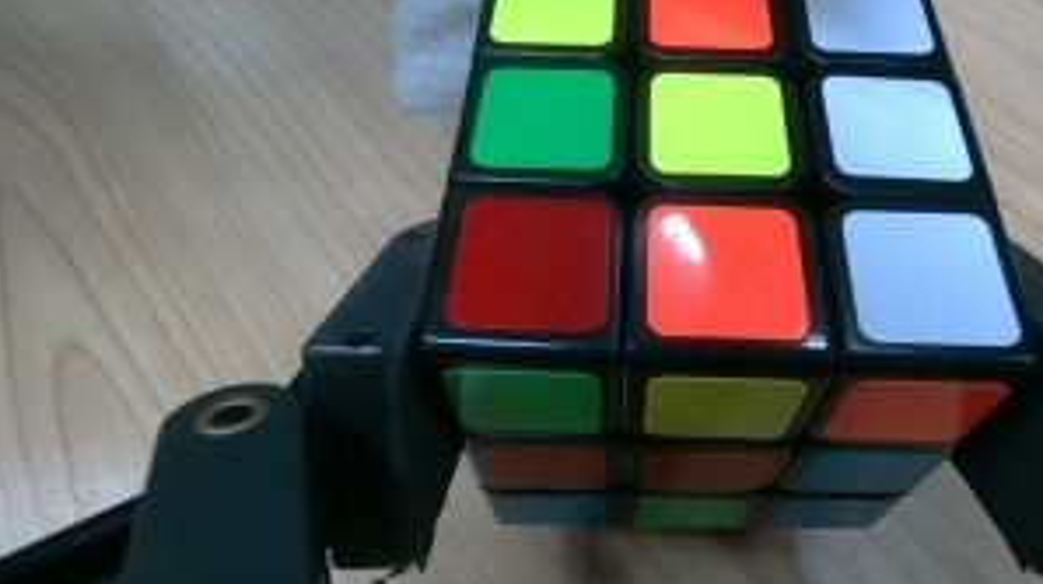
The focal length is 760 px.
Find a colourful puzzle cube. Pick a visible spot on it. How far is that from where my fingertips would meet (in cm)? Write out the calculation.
Where the fingertips would meet: at (677, 295), depth ≈ 11.2 cm
Colourful puzzle cube: at (719, 229), depth ≈ 7.6 cm
Ahead = object depth - fingertip depth = 7.6 - 11.2 = -3.6 cm
Right of the fingertips ≈ 0.1 cm
Down from the fingertips ≈ -0.9 cm
Straight-line distance = sqrt(ahead^2 + right^2 + down^2) = sqrt((-3.6)^2 + 0.1^2 + (-0.9)^2) = 3.7 cm
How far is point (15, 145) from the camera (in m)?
0.174
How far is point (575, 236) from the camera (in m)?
0.076
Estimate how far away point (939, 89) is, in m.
0.087
